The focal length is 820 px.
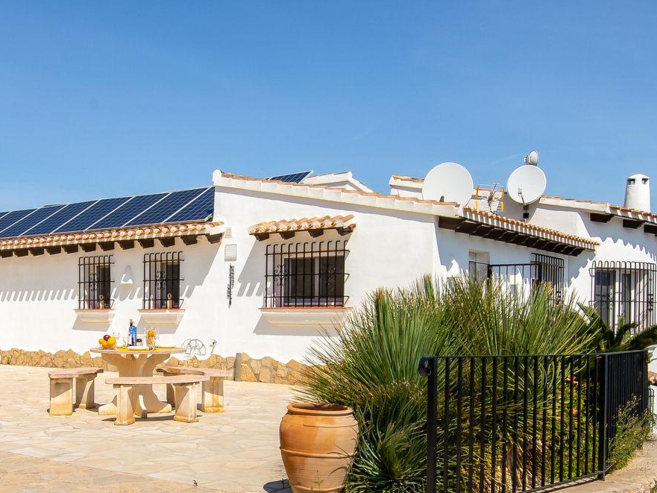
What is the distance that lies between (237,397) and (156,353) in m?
2.32

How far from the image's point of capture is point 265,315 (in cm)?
1518

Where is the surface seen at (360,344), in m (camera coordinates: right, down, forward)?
(0.23, 0.79, 6.68)

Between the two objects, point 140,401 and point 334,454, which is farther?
point 140,401

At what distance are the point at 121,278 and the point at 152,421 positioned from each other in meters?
7.41

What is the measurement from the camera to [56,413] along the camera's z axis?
10393mm

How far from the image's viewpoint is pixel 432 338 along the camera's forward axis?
6.72 metres

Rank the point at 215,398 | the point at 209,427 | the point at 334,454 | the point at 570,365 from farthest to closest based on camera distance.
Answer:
the point at 215,398
the point at 209,427
the point at 570,365
the point at 334,454

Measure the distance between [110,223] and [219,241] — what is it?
3.46m

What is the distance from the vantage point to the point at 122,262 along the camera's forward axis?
17.2m

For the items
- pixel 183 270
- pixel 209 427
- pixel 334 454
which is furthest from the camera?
pixel 183 270

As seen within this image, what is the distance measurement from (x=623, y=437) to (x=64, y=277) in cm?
1319

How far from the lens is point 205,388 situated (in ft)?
39.8

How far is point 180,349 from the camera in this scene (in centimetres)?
1490

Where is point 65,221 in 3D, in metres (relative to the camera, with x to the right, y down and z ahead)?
(-6.46, -0.61, 19.46)

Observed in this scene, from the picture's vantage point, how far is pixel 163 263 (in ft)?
54.6

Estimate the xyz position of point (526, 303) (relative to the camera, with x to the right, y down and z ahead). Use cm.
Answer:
(180, 54, 813)

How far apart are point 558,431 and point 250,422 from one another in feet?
14.1

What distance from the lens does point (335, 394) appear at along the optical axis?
6632mm

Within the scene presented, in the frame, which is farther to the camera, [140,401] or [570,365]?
[140,401]

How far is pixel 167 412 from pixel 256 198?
18.6 ft

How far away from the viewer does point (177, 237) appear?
1596 centimetres

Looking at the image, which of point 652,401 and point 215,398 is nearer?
point 215,398
